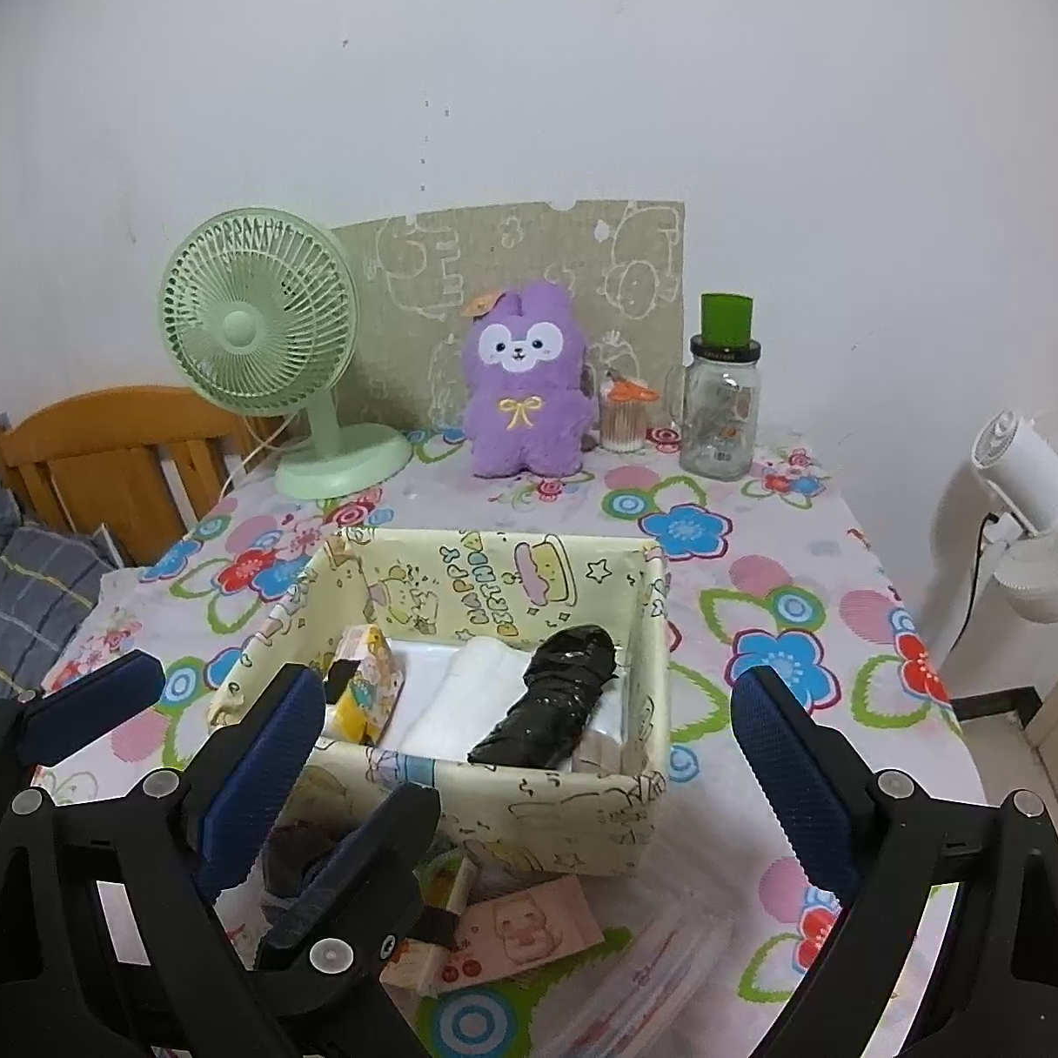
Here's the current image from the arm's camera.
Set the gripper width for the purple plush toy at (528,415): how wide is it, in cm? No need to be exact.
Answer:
13
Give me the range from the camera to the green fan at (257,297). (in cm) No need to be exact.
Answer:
41
